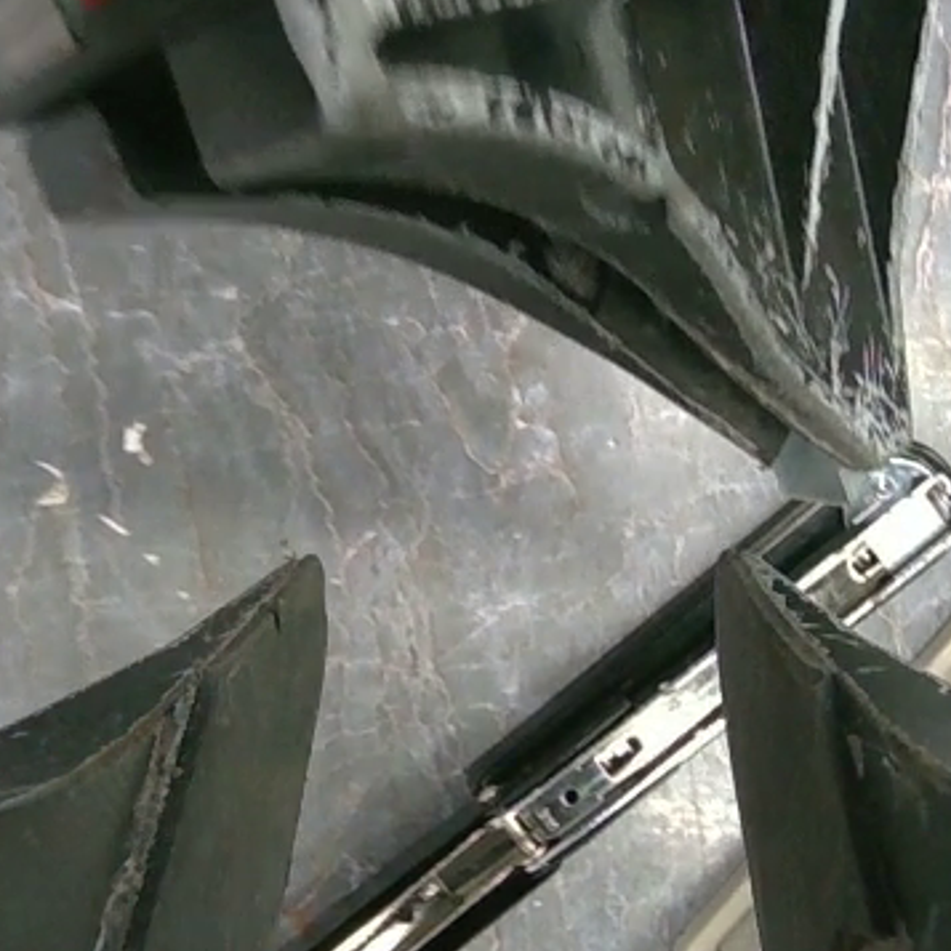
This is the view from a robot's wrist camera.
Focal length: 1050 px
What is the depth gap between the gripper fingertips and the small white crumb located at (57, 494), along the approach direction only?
8.7cm.

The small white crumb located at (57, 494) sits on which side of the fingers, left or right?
Left.

